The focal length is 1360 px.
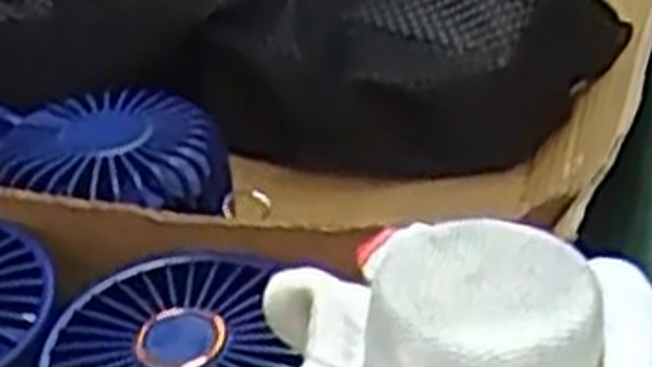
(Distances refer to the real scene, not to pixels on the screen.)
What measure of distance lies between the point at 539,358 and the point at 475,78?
0.918ft

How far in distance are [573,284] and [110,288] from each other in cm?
19.8

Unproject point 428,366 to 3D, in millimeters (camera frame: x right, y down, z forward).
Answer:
(18, 33, 248)

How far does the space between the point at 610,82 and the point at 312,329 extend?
13.88 inches

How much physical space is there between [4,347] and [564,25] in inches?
9.90

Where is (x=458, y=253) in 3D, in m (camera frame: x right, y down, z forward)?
(0.025, 0.013, 0.263)

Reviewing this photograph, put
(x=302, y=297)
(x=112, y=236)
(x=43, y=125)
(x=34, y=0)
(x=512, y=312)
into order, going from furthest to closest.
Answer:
(x=34, y=0) > (x=43, y=125) > (x=112, y=236) > (x=302, y=297) > (x=512, y=312)

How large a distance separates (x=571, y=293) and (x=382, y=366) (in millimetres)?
37

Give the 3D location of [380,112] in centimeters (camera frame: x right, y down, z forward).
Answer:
(2.0, -2.6, 51.4)

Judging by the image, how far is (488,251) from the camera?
26.3 cm

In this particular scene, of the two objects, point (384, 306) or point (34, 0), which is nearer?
point (384, 306)

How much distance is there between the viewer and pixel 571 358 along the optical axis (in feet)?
0.82

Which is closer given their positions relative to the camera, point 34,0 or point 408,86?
point 408,86

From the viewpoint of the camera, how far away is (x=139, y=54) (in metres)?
0.56

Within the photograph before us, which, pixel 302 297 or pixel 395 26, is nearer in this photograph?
pixel 302 297

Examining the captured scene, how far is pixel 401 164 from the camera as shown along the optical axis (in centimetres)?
50.9

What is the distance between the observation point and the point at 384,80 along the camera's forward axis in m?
0.52

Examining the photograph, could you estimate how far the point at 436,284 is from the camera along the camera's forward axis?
0.26 m

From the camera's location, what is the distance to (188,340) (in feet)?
1.29

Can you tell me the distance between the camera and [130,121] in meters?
0.49

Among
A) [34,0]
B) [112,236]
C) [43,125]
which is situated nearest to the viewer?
[112,236]

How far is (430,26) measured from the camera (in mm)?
526

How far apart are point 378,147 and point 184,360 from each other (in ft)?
0.50
